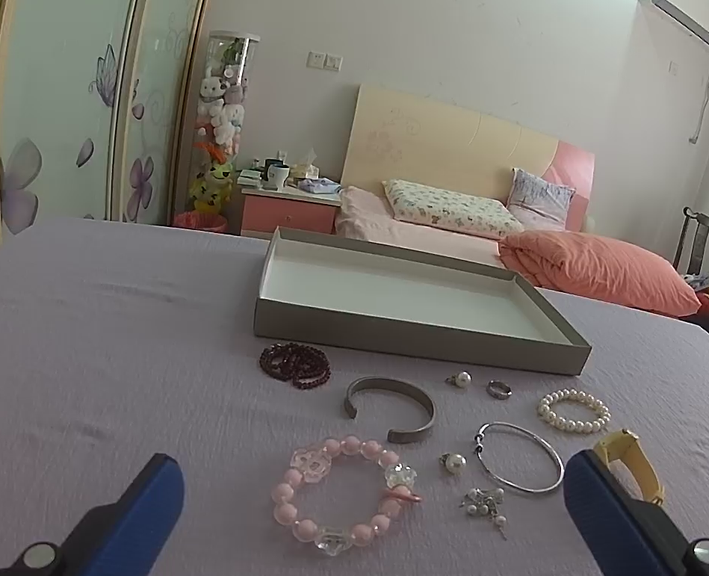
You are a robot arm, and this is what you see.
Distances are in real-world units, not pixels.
The straight-line distance between the spot at pixel (143, 65) and the spot at pixel (583, 513) is 1.84 metres.
The range from the camera to the spot at pixel (143, 65) is 1.45 metres.
The distance from the spot at pixel (25, 485) to the spot at pixel (701, 476) is 0.51 metres.
